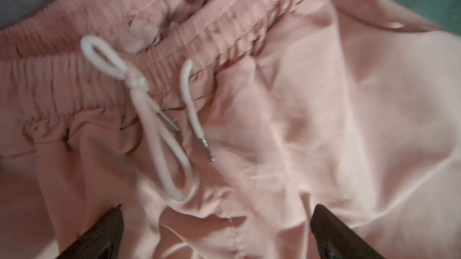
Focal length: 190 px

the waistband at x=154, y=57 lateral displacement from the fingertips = left 0.038 m
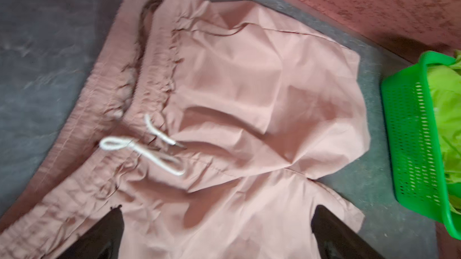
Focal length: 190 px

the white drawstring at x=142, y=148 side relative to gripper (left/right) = left
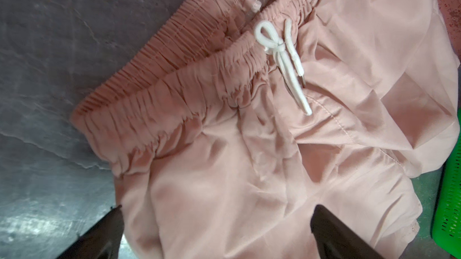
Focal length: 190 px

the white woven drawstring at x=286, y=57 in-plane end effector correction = right 0.058 m, then up 0.052 m
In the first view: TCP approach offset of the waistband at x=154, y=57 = 0.060 m
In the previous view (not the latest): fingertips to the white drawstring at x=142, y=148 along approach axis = 0.113 m
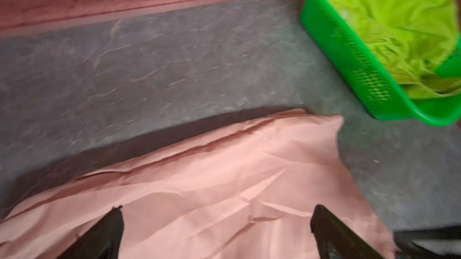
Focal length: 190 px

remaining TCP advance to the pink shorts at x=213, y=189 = 0.156 m
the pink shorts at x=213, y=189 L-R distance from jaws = left 0.005 m
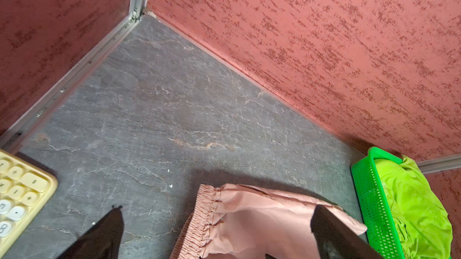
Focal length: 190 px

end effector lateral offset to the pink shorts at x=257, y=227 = right 0.085 m
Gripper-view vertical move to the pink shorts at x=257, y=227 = down
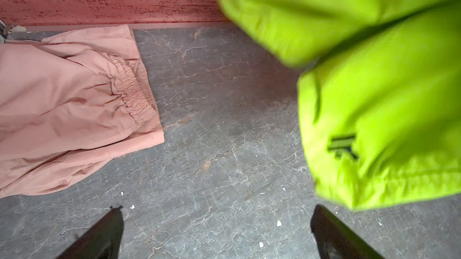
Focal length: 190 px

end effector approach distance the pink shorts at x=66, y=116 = 0.224 m
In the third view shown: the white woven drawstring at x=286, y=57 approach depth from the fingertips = 0.094 m
